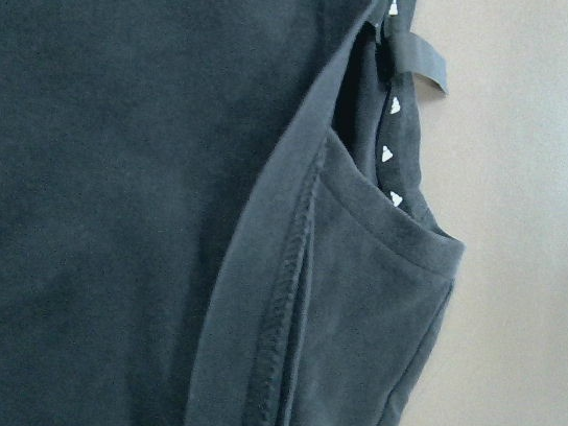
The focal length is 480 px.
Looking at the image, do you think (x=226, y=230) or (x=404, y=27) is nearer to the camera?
(x=226, y=230)

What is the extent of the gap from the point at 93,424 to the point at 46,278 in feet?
0.142

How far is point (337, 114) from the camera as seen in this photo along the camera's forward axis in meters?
0.184

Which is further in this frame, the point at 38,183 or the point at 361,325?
the point at 361,325

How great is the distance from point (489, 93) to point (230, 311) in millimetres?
172

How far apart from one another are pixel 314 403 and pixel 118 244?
0.092 metres

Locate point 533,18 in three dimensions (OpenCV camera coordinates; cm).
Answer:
(13.5, -10.6, 25.8)

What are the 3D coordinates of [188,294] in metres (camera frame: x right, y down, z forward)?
(-0.029, 0.025, 0.149)

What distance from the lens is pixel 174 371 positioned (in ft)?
0.482

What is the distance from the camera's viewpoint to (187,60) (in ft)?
0.479

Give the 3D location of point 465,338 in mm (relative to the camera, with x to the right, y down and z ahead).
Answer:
(86, 60, 227)

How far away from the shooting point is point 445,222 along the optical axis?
0.221m

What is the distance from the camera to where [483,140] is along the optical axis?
0.772ft

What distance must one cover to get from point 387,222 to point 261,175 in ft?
0.190

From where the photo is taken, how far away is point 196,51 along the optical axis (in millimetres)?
147

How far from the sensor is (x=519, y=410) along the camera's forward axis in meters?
0.249

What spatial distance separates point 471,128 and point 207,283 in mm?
153

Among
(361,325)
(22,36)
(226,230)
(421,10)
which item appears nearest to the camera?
(22,36)

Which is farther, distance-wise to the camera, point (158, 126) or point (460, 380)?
point (460, 380)

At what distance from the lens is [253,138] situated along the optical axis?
0.155 meters

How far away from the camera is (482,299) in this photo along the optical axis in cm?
23.4

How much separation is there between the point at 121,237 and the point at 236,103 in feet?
0.176

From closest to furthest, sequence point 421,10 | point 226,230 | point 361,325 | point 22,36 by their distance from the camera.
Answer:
1. point 22,36
2. point 226,230
3. point 361,325
4. point 421,10
